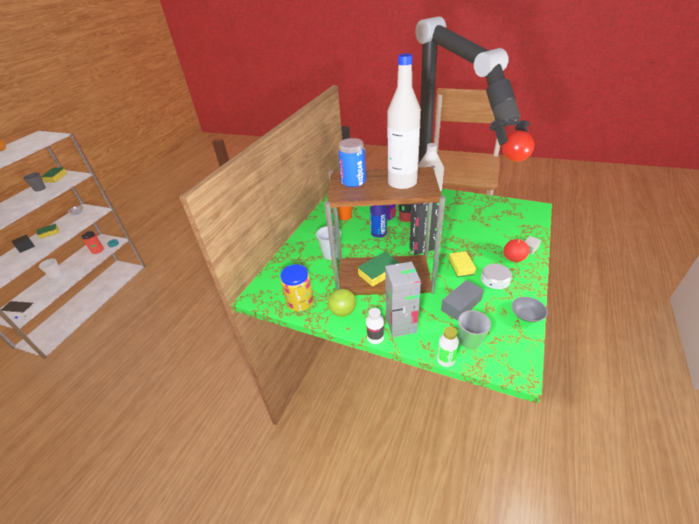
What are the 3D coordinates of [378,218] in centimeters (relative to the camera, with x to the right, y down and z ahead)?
(10.2, -15.0, 132.7)

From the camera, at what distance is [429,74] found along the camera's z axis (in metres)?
1.232

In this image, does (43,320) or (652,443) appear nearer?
(652,443)

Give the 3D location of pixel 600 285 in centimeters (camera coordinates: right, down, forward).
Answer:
(141.1, 13.0, 214.6)

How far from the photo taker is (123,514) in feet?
4.689

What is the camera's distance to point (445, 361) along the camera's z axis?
946 millimetres

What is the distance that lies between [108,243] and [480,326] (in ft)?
7.508

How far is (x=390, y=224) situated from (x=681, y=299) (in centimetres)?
161.7

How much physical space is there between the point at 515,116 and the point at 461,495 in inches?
51.39

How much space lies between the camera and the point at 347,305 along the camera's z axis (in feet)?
3.475

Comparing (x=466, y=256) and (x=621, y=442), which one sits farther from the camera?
(x=621, y=442)

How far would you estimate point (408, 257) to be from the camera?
126.5cm

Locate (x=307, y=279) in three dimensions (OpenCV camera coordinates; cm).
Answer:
(-12.0, 5.1, 108.4)

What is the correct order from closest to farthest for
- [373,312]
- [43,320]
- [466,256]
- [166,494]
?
1. [373,312]
2. [466,256]
3. [166,494]
4. [43,320]

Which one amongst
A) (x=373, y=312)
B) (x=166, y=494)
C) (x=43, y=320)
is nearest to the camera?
(x=373, y=312)

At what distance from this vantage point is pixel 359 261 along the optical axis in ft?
4.152

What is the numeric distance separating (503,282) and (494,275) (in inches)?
1.30

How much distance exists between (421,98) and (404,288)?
2.393ft

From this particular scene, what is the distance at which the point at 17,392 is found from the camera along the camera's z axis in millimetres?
1871

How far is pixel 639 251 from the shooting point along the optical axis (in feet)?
7.670

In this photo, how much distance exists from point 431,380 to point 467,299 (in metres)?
0.831

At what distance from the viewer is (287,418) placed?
1.672 metres
